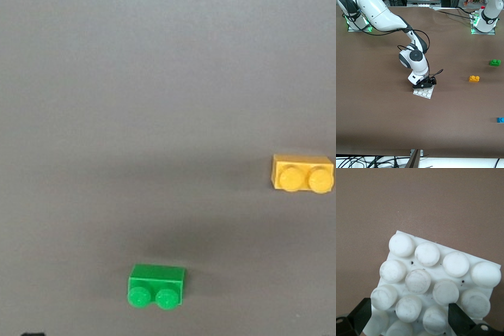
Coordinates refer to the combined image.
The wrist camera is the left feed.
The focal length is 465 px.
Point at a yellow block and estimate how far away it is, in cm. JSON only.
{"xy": [303, 173], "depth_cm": 49.4}
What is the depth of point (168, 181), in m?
0.539
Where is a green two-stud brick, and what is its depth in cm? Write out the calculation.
Position in the image: (157, 287)
Edge pixels: (128, 284), (184, 289)
Span in pixels = √((184 - 128)² + (289 - 284)²) = 56 px
Real span ≈ 6.4 cm
Distance from the camera = focal length × real span / span in pixels = 465 × 6.4 / 56 = 53.1 cm
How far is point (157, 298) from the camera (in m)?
0.525
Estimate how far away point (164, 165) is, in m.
0.535
